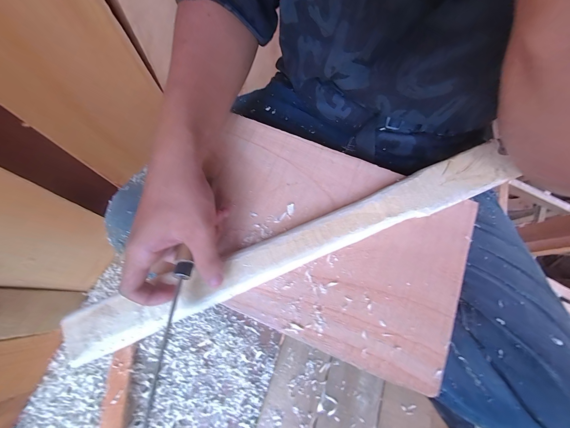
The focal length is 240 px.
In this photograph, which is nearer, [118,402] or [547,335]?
[547,335]

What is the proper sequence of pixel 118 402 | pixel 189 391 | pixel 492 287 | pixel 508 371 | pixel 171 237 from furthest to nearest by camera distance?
1. pixel 189 391
2. pixel 118 402
3. pixel 492 287
4. pixel 508 371
5. pixel 171 237

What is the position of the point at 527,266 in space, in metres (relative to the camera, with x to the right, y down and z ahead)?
(0.269, 0.058, 0.271)

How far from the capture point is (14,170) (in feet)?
0.86

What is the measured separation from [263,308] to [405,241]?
0.16 meters

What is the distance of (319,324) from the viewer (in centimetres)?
23.2

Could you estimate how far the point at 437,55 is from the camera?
196 millimetres

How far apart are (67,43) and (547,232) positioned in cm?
75.6

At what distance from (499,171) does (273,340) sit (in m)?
0.40

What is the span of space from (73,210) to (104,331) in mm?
203

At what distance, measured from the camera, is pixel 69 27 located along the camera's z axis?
262 millimetres

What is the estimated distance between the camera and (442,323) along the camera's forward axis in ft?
0.77

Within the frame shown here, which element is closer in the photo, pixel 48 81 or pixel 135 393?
pixel 48 81

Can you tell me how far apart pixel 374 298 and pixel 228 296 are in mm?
143

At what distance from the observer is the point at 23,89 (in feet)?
0.79

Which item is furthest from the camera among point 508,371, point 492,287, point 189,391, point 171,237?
point 189,391

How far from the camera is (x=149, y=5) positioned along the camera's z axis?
13.75 inches

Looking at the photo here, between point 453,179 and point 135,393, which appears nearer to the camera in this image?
point 453,179

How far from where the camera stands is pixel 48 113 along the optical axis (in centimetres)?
26.7

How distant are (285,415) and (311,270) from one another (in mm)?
293

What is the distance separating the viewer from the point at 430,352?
226 millimetres

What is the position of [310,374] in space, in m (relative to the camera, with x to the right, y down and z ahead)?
(0.043, 0.266, 0.404)

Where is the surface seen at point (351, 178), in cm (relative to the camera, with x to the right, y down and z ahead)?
(7.7, -4.0, 28.1)
